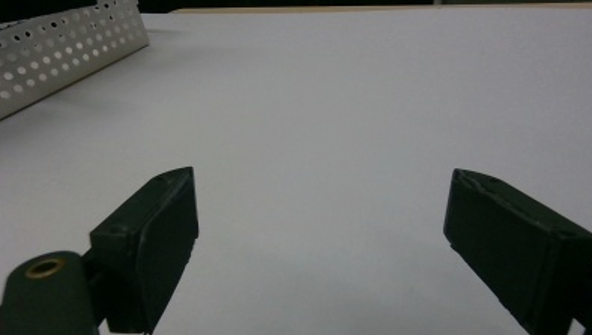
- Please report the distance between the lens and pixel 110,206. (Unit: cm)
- 22.8 cm
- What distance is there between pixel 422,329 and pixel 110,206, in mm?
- 210 mm
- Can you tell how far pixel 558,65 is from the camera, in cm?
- 27.0 cm
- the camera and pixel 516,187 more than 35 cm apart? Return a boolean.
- False
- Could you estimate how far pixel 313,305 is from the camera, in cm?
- 15.3 cm
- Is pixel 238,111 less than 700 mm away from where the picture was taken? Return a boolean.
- True
